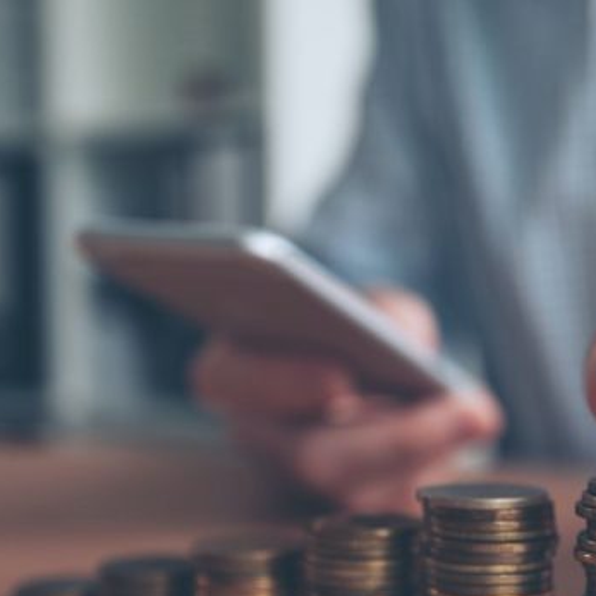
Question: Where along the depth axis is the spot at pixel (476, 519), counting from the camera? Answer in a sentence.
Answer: The distance between the lens and the spot at pixel (476, 519) is 31.9 cm.

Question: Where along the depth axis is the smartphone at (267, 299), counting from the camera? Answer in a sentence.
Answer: The distance between the lens and the smartphone at (267, 299) is 45.8 cm.

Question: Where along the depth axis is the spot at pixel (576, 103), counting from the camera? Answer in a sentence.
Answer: The distance between the lens and the spot at pixel (576, 103) is 64.1 cm.

